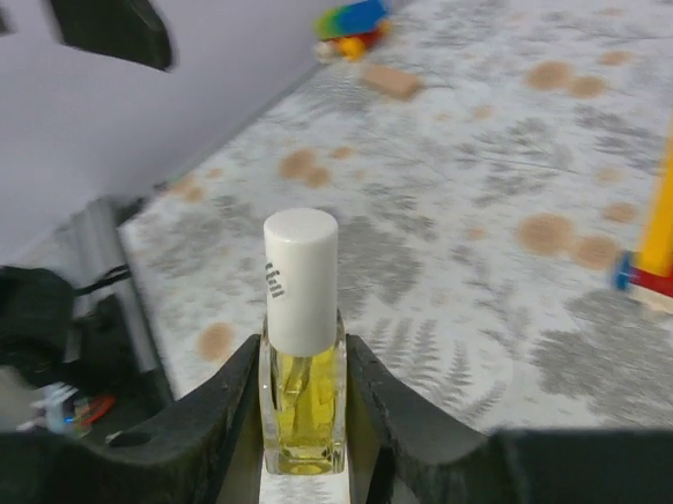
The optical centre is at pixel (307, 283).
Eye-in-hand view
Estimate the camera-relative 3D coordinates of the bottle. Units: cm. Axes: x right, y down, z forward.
[-0.1, 1.6, 11.2]
